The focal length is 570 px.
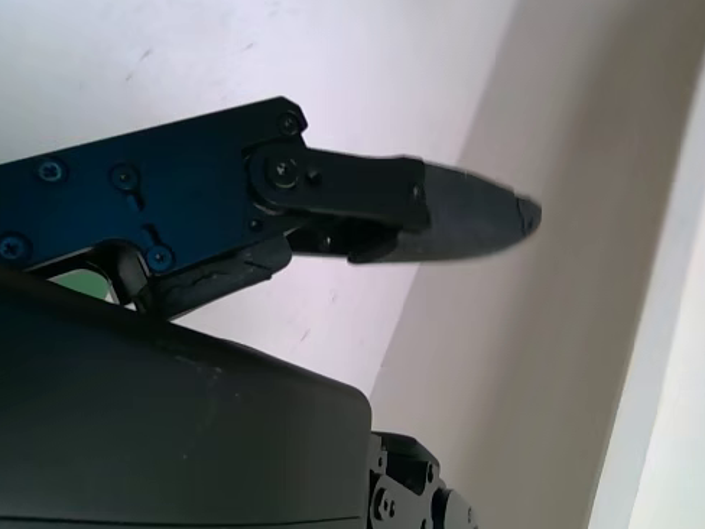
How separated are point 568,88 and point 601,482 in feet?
1.69

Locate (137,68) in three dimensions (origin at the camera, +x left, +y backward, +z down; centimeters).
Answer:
(10.2, -26.3, -9.3)

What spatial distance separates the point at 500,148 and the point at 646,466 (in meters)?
0.43

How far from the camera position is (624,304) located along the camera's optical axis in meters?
0.72

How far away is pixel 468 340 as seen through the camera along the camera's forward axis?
2.248 ft

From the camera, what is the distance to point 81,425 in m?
0.06

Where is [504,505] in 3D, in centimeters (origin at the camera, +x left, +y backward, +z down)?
(-16.9, -64.5, 26.8)

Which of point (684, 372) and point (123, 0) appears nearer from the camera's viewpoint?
point (123, 0)

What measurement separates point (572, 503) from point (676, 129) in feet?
1.68

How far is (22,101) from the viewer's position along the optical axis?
215mm

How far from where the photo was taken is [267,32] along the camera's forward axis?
1.124 ft

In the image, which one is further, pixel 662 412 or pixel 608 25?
pixel 608 25

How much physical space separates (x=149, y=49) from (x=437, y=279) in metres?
0.48

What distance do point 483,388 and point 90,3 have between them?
57.6 cm

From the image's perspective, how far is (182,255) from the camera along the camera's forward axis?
81 millimetres

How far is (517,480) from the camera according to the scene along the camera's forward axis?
0.65 meters

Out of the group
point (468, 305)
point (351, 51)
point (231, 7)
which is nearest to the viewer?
point (231, 7)

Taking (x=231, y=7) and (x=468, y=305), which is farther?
(x=468, y=305)

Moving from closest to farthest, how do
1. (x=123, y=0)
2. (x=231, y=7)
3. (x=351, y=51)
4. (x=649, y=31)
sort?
1. (x=123, y=0)
2. (x=231, y=7)
3. (x=351, y=51)
4. (x=649, y=31)

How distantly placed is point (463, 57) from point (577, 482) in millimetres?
504

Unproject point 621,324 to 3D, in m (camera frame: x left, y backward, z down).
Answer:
(-0.328, -0.710, 0.073)

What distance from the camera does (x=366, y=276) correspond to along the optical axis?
0.55m

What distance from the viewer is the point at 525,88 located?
797 mm
